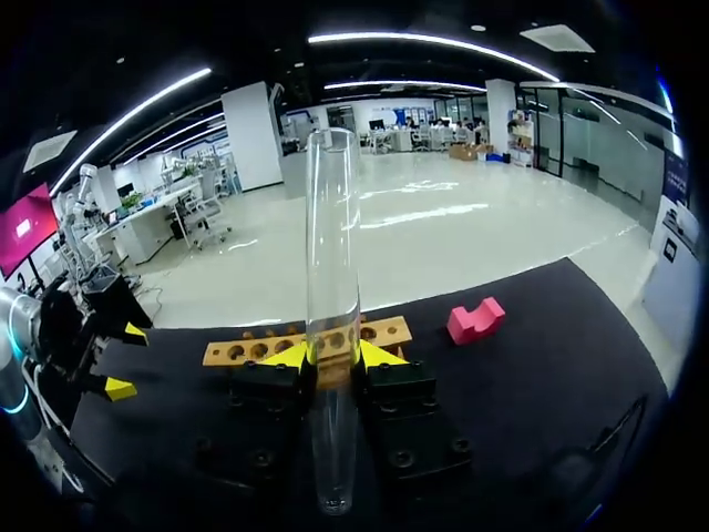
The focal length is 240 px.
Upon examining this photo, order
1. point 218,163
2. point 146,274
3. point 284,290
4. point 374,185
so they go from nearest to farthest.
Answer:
point 284,290 < point 146,274 < point 374,185 < point 218,163

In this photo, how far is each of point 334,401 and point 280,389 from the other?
0.028 metres

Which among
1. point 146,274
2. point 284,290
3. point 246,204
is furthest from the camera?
point 246,204

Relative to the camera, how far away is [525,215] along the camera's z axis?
7.601 feet

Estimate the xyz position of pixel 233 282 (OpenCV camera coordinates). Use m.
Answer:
(-0.962, 0.212, 1.942)

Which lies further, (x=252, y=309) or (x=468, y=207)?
(x=468, y=207)

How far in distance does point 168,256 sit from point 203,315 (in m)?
1.766

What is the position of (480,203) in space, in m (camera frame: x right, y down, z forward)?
(1.886, -0.744, 2.704)

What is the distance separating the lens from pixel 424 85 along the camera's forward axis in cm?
470.7

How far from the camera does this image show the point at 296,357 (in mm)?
97

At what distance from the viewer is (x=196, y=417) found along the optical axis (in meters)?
0.223

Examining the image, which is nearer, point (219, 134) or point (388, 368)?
point (388, 368)

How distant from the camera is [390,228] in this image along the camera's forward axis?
7.974 ft

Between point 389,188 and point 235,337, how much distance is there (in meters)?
3.466

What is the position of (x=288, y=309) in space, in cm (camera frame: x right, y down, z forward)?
(-36.1, 35.6, 157.4)

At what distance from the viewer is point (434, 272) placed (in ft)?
5.657

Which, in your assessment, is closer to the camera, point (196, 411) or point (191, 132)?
point (196, 411)

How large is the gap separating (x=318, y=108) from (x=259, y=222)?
13.926 ft

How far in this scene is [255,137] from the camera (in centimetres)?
418.5

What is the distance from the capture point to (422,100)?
533.8 cm

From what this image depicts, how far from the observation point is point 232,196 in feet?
15.426

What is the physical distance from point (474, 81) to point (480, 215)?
4959 mm

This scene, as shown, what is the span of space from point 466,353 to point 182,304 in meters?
2.175
